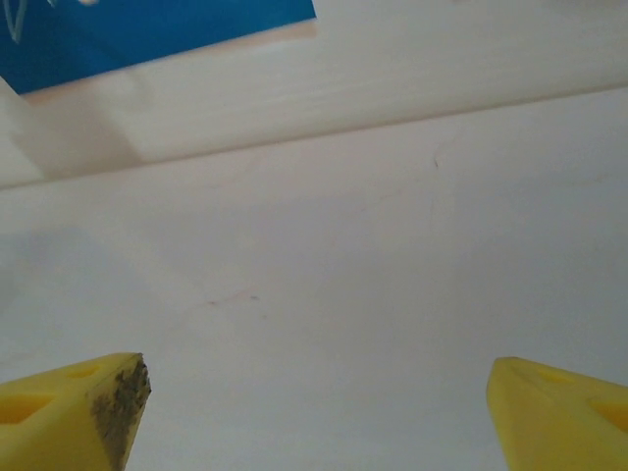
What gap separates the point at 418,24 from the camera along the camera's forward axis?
0.376 m

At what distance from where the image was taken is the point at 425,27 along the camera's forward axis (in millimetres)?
378

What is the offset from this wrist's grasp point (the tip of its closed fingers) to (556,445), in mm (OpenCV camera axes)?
(43, 4, -25)

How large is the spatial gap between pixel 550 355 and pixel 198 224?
0.347m

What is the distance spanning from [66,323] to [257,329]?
218mm

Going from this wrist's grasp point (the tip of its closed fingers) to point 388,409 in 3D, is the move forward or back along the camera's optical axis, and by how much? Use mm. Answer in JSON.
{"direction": "forward", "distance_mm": 158}

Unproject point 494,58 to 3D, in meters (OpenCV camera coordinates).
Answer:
(0.186, -0.181, 0.390)

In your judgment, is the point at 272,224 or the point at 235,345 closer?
the point at 235,345

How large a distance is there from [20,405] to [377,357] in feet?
0.769

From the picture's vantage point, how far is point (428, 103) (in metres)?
0.438

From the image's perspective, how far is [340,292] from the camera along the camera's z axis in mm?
319

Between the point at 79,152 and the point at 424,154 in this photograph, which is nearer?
the point at 424,154

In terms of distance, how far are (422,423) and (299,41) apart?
0.372 metres

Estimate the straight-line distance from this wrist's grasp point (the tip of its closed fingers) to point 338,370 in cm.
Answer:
19.6

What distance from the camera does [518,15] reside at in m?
0.358

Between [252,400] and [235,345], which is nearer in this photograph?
[252,400]

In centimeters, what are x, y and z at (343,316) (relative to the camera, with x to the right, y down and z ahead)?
(2.5, 6.4, 30.5)

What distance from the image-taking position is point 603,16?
13.79 inches

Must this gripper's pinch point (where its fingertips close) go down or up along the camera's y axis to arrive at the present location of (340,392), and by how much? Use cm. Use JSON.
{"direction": "down", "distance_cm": 7.6}

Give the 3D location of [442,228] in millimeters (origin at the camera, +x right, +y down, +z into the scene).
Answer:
(112, -6, 332)

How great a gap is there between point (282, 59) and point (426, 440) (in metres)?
0.385

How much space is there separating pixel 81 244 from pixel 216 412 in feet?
1.007

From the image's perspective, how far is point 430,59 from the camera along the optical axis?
0.401m

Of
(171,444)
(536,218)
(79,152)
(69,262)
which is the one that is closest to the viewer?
(171,444)

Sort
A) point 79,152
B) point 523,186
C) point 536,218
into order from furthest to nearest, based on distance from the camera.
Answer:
point 79,152, point 523,186, point 536,218

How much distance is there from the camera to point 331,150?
0.447 meters

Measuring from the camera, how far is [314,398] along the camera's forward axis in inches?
10.61
